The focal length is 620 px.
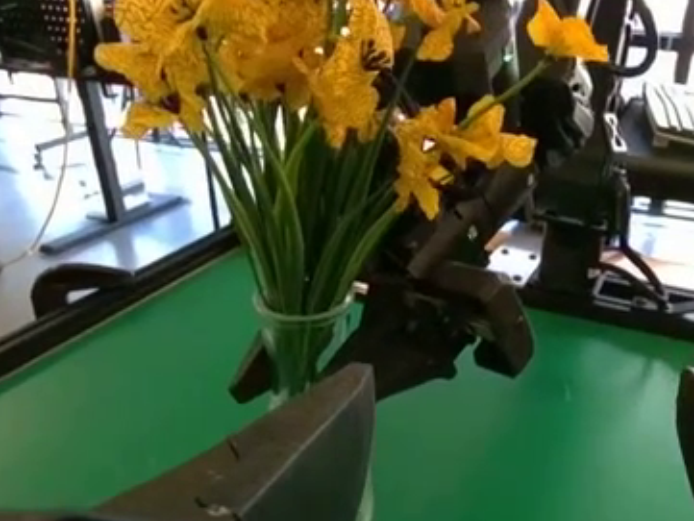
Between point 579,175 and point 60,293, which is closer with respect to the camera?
point 579,175

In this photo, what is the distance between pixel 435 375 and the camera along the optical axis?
0.921ft

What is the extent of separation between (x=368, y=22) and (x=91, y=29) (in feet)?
8.089

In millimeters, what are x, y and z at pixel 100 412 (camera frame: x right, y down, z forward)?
(-170, 108, 468)

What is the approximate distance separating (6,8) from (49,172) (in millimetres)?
1694

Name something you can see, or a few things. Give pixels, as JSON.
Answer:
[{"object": "clear vase", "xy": [306, 358]}]

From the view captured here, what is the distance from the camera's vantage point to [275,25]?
21.1 cm

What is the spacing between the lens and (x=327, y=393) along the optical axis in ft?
0.312

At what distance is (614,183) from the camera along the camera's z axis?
0.481 metres

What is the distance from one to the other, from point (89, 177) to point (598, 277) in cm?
364.5

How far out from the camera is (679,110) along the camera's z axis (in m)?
0.895

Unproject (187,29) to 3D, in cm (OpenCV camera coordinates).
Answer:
(-4.8, -7.1, 20.8)

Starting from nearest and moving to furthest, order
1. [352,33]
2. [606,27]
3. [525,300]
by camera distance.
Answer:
[352,33]
[606,27]
[525,300]

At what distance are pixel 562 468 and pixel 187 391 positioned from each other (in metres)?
0.279

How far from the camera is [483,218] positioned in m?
0.317

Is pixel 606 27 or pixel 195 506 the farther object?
pixel 606 27

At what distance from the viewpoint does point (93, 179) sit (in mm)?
3740

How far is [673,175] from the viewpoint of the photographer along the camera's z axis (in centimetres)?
80.4
